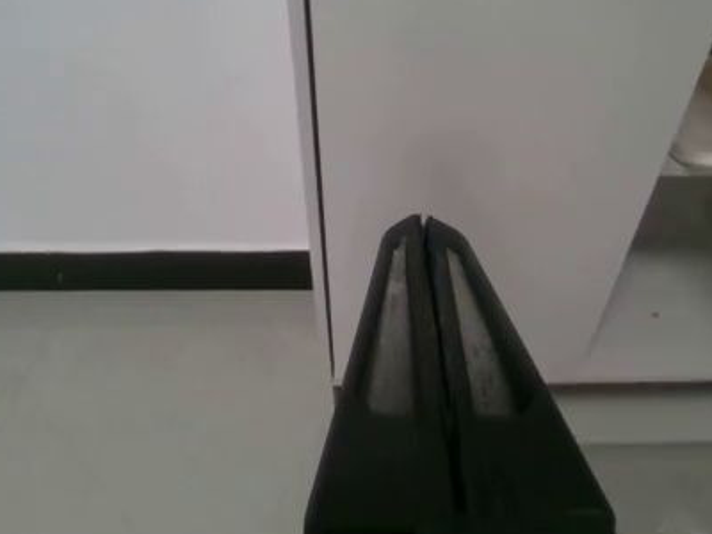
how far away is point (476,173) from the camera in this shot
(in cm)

45.1 centimetres.

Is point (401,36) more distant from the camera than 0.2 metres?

Yes.

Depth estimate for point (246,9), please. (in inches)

25.9 inches.

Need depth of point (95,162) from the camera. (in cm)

80.2 centimetres.

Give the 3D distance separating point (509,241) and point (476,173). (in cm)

8.3 centimetres.

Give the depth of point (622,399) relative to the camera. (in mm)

778 millimetres.

